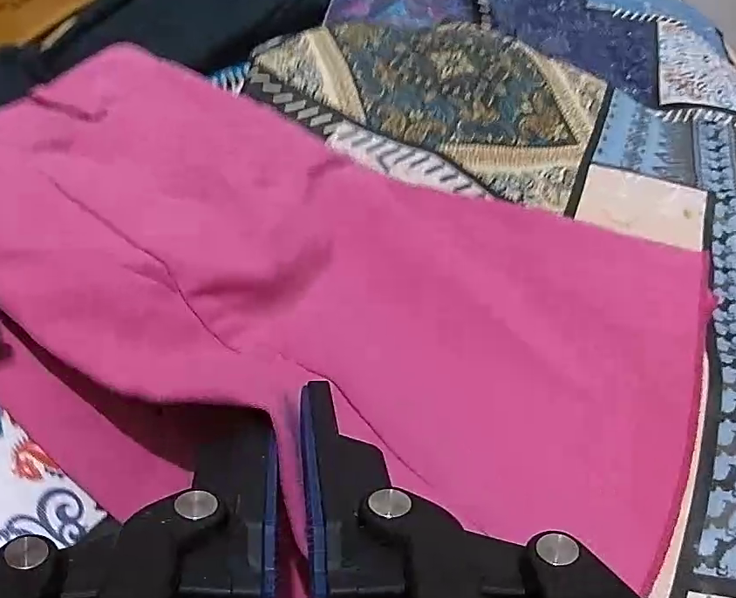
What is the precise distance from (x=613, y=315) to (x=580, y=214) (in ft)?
0.342

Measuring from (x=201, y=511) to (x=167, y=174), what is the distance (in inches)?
5.77

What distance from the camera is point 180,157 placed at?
0.197m

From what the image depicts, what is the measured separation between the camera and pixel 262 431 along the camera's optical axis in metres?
0.102

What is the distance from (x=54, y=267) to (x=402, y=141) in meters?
0.244

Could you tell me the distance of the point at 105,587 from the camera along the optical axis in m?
0.058

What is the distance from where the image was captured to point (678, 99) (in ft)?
1.336

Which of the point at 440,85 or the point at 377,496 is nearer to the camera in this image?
the point at 377,496

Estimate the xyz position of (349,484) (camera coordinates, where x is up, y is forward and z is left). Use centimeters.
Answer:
(-3.2, 8.8, 0.2)

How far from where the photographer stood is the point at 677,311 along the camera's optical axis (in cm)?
22.8

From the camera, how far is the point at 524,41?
1.630 feet

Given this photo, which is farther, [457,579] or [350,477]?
[350,477]

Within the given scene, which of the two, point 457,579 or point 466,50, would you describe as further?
point 466,50

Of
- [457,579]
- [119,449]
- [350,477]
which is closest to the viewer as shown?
[457,579]

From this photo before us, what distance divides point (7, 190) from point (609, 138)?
0.385 m

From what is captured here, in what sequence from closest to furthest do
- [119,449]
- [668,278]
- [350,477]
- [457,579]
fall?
[457,579], [350,477], [119,449], [668,278]

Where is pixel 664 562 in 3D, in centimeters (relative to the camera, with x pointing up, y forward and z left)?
(-9.7, 16.0, -11.4)

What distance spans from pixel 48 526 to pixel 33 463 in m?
0.017

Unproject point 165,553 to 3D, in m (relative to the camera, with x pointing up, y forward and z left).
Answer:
(-0.037, 0.066, 0.027)

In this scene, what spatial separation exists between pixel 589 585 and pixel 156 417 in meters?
0.100

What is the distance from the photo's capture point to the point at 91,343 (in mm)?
117

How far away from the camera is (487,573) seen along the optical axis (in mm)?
72

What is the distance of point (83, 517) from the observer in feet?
0.339
